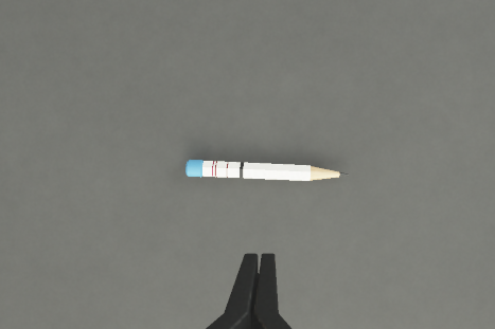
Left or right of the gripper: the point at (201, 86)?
Left for the point at (201, 86).

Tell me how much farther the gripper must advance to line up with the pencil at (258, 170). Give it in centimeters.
8.6 cm.

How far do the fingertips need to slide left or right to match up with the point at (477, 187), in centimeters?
I'd say 11.6 cm to the right.

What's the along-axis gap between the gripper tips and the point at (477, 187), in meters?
0.097 m or so.

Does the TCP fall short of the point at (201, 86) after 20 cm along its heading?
No

